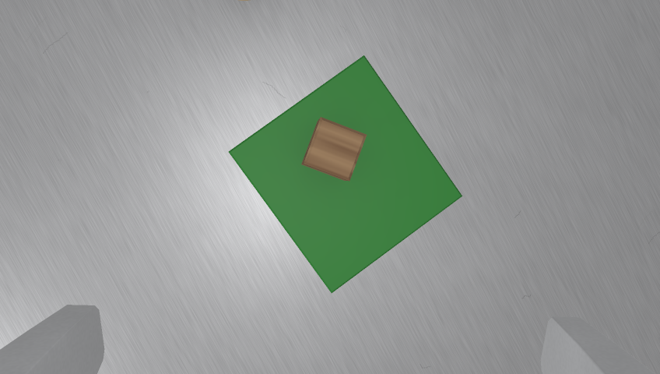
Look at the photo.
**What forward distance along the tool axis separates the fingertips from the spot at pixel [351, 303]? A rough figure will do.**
6 inches.

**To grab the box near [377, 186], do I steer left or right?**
Right.

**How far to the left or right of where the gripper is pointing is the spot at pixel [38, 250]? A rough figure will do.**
Left by 6 inches.

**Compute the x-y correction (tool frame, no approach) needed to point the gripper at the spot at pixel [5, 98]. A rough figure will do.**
Left by 6 inches; up by 1 inch.

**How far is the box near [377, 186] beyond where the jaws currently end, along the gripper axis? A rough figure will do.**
6 inches.

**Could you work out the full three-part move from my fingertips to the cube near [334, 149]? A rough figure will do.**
Right by 0 inches; up by 0 inches; forward by 5 inches.

